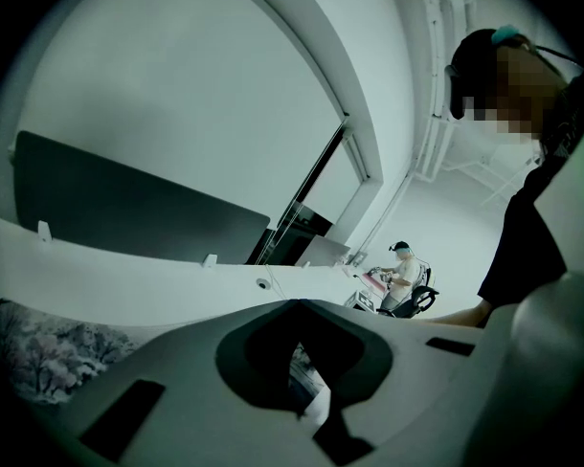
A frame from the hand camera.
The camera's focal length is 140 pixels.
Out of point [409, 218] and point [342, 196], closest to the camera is point [342, 196].
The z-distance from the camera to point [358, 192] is 5 ft.
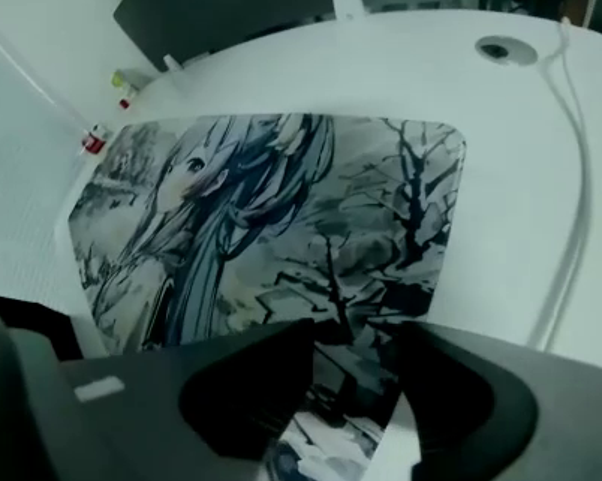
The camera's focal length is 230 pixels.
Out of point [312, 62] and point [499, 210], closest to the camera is point [499, 210].
